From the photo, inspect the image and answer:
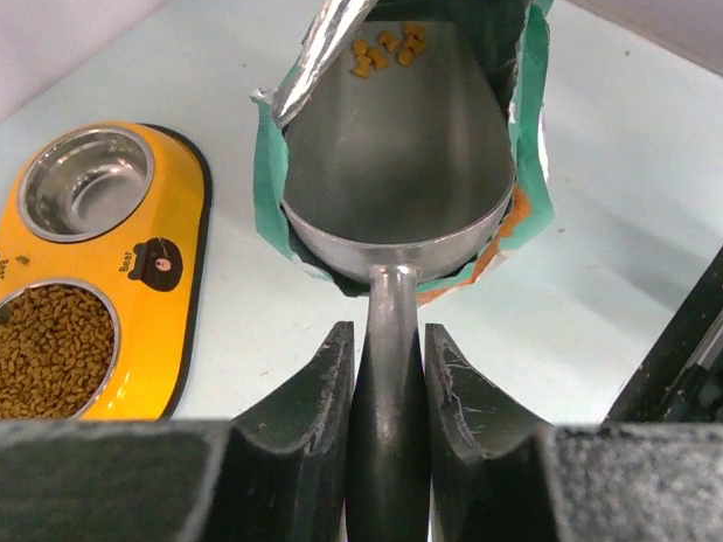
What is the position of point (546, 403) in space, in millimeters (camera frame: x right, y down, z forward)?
(155, 111, 408)

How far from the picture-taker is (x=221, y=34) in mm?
636

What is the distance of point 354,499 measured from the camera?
10.5 centimetres

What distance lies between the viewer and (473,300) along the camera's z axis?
1.488 feet

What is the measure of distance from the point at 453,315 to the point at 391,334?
12.93 inches

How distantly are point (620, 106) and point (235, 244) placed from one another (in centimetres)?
43.0

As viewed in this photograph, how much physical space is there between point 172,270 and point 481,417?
17.43 inches

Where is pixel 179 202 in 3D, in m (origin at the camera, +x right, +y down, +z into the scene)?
(-0.176, -0.067, 0.505)

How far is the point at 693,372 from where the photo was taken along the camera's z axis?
15.60 inches

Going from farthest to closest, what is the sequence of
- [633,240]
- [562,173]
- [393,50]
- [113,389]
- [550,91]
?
[550,91], [562,173], [633,240], [113,389], [393,50]

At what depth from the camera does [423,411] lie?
0.384ft

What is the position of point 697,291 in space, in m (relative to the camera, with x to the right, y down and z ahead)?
(0.310, 0.019, 0.437)

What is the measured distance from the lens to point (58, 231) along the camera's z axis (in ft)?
1.657

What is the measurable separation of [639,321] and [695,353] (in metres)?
0.053

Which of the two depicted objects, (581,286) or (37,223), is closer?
(581,286)

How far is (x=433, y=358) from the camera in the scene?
116 millimetres

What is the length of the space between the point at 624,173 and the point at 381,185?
40.4cm

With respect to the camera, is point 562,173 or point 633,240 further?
point 562,173

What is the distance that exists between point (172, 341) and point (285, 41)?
1.261 ft

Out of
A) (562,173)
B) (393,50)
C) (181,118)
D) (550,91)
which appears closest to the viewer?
(393,50)

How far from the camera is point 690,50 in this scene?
0.557m

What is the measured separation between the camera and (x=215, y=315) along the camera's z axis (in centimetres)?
48.1
